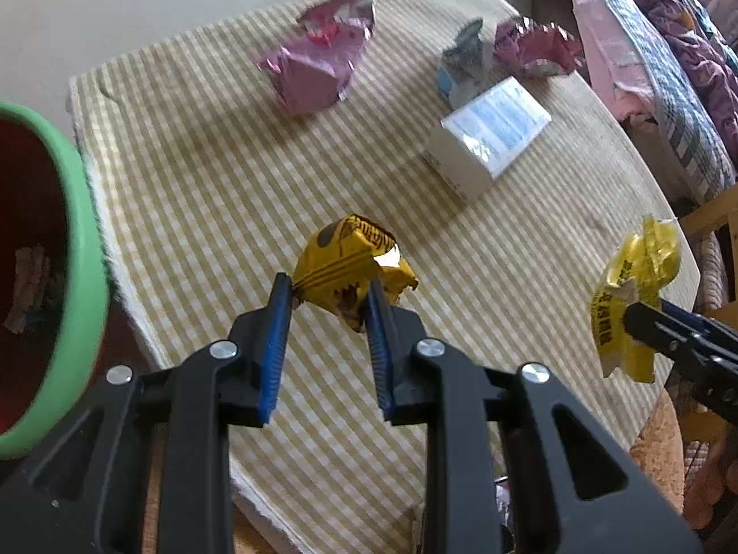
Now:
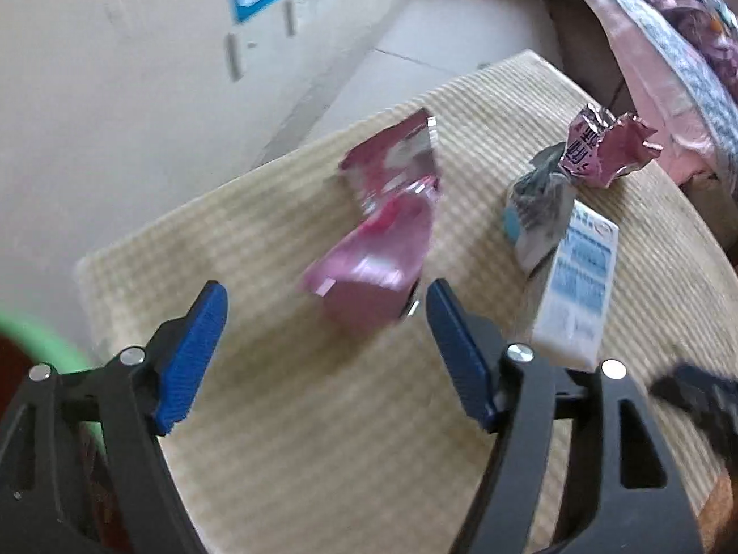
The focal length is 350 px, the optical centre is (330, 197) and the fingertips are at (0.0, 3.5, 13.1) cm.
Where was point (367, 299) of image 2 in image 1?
[306, 77]
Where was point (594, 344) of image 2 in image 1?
[505, 159]
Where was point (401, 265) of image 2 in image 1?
[335, 65]
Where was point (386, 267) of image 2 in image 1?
[324, 62]
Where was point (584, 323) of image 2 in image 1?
[492, 144]
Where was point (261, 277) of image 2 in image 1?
[226, 78]
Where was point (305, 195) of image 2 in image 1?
[268, 32]
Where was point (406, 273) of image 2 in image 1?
[339, 69]
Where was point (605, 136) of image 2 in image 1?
[528, 34]
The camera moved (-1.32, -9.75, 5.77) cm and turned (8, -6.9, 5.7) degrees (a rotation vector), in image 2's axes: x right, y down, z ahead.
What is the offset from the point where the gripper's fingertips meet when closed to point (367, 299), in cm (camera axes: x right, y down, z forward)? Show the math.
Match in image 1: (306, 77)
Lens distortion: small
Without the rotation = (306, 77) rotated by (-8, 6.9, -5.7) degrees = (339, 130)
Parallax in y = 130 - 299 = -169 px
Pixels from centre = 130 - 197 = -67 px
Depth = (focal length * move down - pixels from centre * move ahead) / parallax = (350 * (-9.75) - (-67) * 5.77) / (-169) = (-3412.5 - (-386.59)) / (-169) = -3025.91 / (-169) = 17.9 cm
Right of the camera ≈ 2.0 cm
Down from the camera ≈ 5.4 cm
From the fingertips = (right, down, depth) - fingertips = (2.0, 5.4, 17.9) - (0.0, 3.5, 13.1) = (2.0, 1.9, 4.8) cm
Between the fingers? no
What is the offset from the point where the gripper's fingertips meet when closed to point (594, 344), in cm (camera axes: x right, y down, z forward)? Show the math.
Match in image 1: (505, 159)
Lens distortion: too large to triangulate
Depth ≈ 14.5 cm
Right of the camera ≈ 15.3 cm
Down from the camera ≈ 8.5 cm
From the fingertips = (right, down, depth) - fingertips = (15.3, 8.5, 14.5) - (0.0, 3.5, 13.1) = (15.3, 5.0, 1.4) cm
Between the fingers? no
